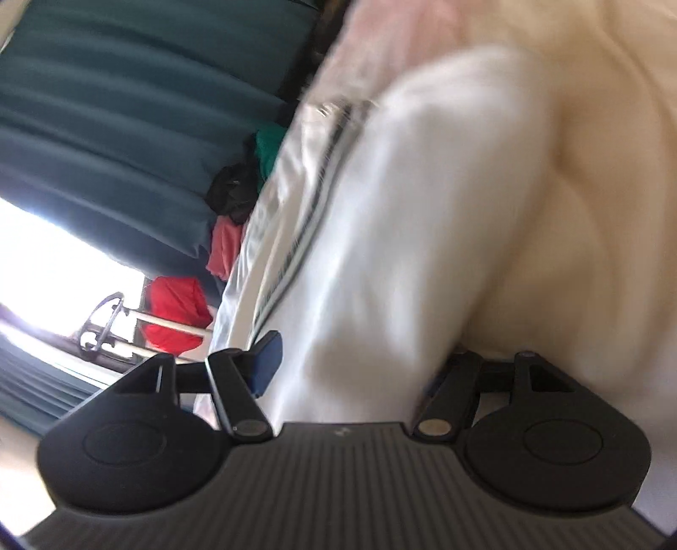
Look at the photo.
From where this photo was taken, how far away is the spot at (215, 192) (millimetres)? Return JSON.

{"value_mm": 1259}

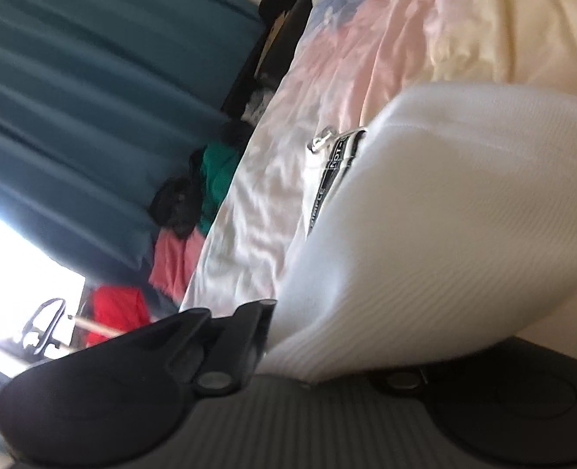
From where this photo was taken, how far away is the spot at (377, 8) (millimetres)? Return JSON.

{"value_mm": 334}

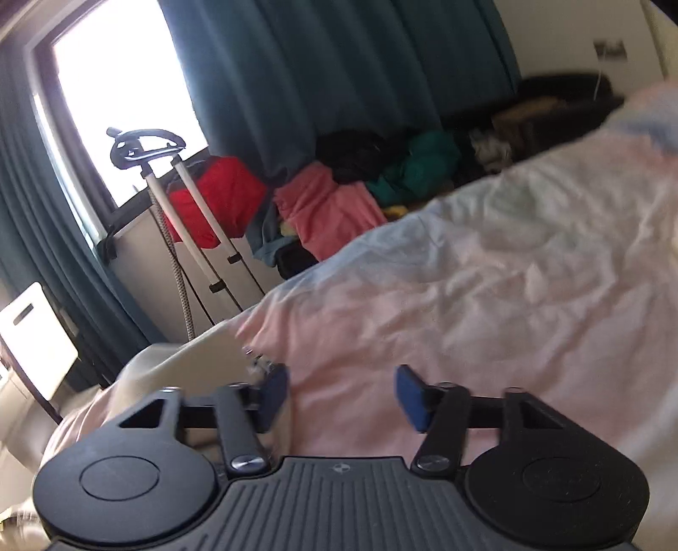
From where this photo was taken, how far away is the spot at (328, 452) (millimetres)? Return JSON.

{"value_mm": 202}

